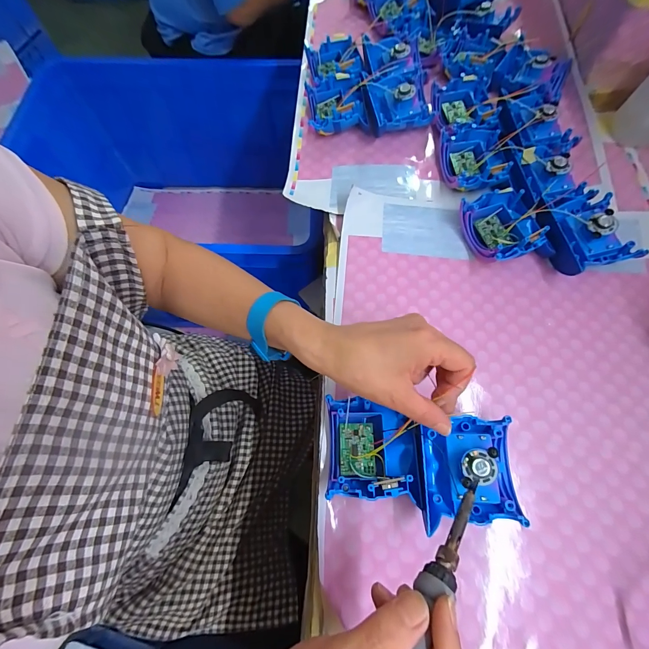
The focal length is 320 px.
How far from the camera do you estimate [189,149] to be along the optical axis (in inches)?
34.30

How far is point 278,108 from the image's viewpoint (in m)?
0.75

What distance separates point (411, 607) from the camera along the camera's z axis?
173 millimetres

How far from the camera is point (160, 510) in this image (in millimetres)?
323

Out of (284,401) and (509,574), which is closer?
(509,574)

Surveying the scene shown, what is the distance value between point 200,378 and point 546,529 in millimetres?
394

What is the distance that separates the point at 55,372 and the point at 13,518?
0.07 meters

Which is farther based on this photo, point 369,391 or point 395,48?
point 395,48

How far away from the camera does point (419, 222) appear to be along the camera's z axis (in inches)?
15.55

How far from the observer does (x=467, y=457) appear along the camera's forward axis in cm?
26.5

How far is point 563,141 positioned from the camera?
0.41 m

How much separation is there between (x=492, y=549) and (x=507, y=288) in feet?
0.84

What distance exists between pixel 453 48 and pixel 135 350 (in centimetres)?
58.4

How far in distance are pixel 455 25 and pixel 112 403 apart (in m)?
0.65

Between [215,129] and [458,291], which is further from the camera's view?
[215,129]

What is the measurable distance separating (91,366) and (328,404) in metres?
0.18

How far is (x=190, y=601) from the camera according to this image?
400mm

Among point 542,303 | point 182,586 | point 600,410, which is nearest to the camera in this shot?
point 600,410

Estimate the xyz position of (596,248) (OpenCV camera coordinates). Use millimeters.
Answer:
(296, -82, 353)

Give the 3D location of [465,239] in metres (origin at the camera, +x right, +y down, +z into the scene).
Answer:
(0.167, -0.102, 0.387)

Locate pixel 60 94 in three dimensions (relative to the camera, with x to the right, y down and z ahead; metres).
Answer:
(-0.599, -0.522, 0.736)

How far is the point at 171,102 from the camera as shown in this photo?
0.75 metres

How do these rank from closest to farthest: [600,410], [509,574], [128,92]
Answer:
[509,574] < [600,410] < [128,92]
